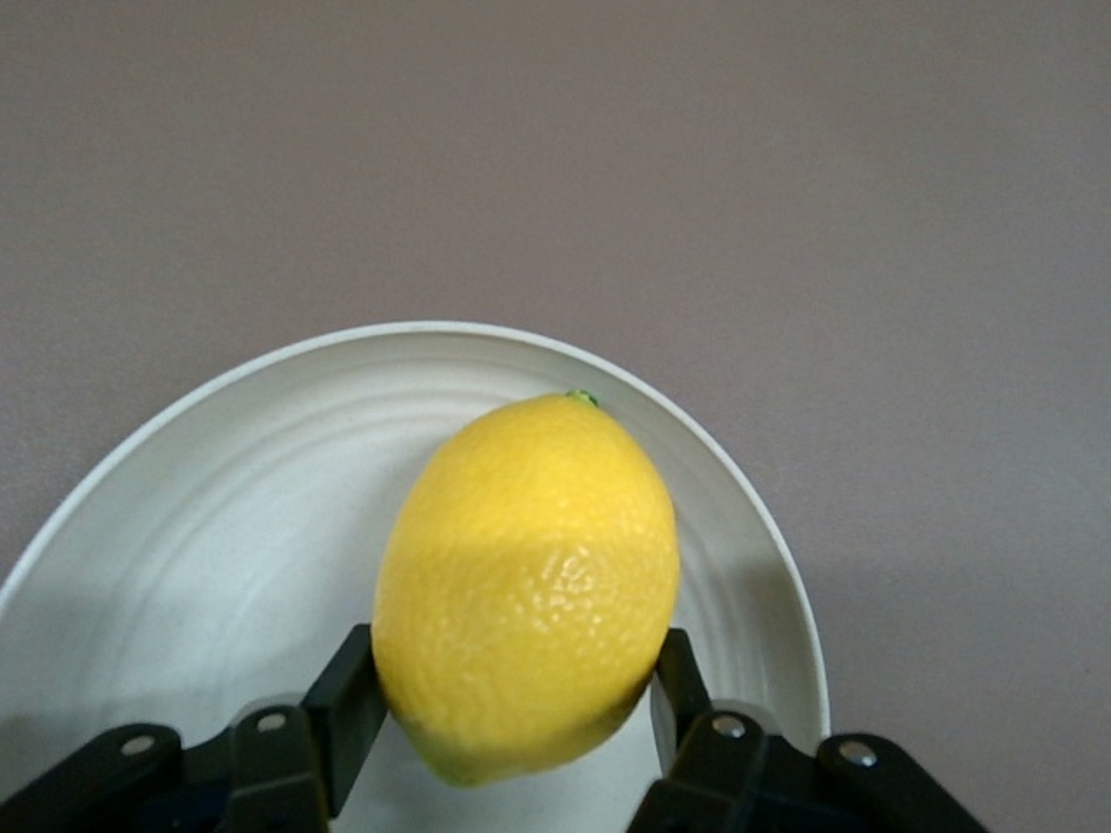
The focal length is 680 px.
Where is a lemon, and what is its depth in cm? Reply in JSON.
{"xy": [528, 582], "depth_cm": 12.2}
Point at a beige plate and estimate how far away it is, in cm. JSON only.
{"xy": [207, 502], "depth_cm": 15.6}
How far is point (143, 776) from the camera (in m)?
0.098
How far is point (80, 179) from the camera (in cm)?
17.8
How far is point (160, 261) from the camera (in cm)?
18.0
